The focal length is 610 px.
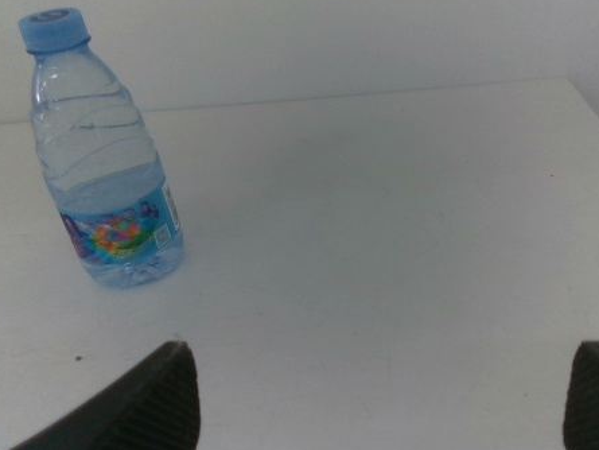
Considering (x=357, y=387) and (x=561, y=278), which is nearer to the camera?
(x=357, y=387)

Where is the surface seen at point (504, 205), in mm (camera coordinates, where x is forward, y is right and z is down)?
(425, 146, -14)

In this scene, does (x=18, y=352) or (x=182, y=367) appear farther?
(x=18, y=352)

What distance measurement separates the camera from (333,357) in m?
0.32

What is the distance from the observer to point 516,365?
0.995 ft

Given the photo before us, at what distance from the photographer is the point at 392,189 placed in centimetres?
46.0

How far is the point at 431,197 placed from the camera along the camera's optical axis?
444 millimetres

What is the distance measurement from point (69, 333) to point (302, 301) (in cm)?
13.6

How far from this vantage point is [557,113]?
0.54 meters

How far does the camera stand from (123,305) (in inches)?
15.02

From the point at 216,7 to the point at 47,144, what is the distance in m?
0.29

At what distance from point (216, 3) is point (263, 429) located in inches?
16.41

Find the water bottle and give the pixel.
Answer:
[108,158]

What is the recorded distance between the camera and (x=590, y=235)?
0.39 meters

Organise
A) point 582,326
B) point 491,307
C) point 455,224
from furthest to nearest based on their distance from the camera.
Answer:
point 455,224, point 491,307, point 582,326

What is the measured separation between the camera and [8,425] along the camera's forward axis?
312mm

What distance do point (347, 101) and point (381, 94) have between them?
36 millimetres

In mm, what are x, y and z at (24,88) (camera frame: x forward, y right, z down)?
(631, -273, -136)
